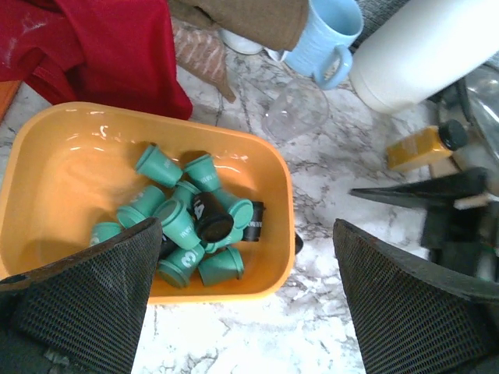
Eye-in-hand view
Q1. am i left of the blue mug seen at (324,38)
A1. Yes

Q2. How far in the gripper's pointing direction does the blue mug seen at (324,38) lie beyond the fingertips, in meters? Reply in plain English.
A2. Projected onto the approach axis, the distance from the fingertips to the blue mug seen at (324,38) comes to 0.318 m.

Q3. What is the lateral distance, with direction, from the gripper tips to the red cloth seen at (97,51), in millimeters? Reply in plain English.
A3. Compared with the fingertips, the red cloth seen at (97,51) sits off to the side by 134 mm to the left.

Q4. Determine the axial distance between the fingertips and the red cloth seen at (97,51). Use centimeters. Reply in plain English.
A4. Along the gripper's pointing direction, the red cloth seen at (97,51) lies ahead of the fingertips by 19.5 cm.

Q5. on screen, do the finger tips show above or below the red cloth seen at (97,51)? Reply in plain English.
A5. The finger tips appear below the red cloth seen at (97,51) in the frame.

